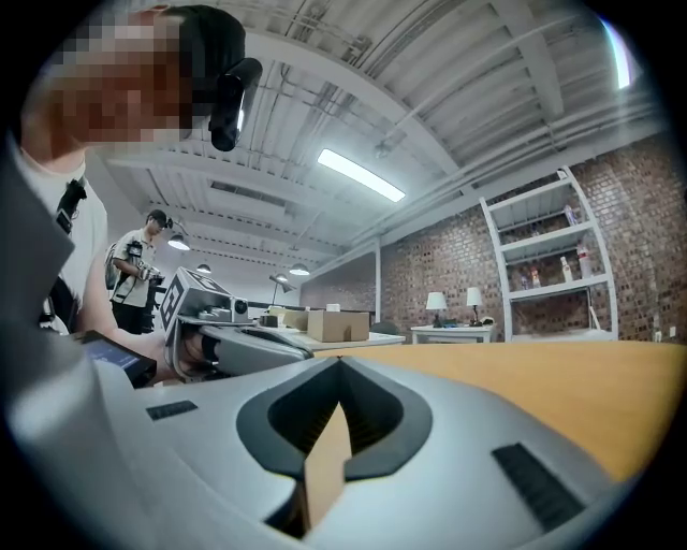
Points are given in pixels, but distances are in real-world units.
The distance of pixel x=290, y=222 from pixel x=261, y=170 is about 1.3 metres.
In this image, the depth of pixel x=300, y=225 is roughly 3.5 metres.
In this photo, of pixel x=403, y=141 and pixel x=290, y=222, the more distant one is pixel x=290, y=222.
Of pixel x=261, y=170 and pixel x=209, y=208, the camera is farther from pixel x=209, y=208.
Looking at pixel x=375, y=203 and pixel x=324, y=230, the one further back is pixel x=324, y=230.
